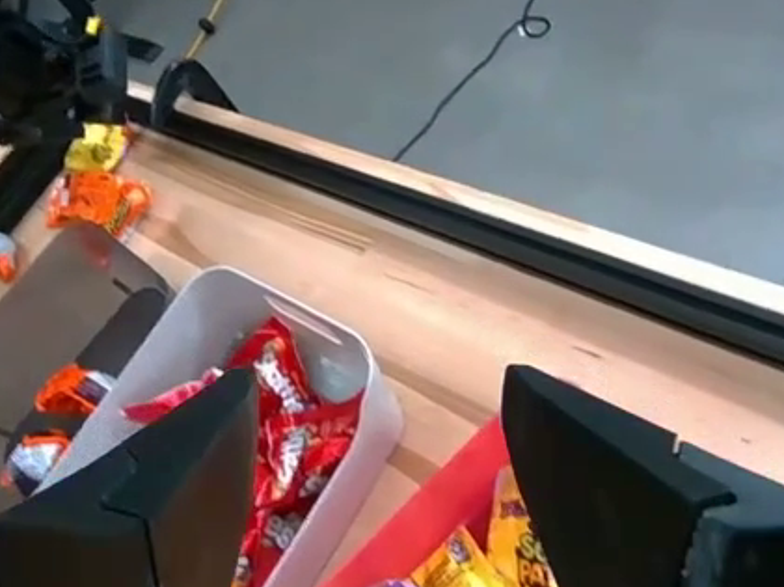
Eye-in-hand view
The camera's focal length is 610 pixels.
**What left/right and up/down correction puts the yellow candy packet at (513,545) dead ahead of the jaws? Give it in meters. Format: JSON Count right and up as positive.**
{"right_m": 0.076, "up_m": -0.162}

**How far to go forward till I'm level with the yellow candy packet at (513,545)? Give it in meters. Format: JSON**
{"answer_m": 0.132}

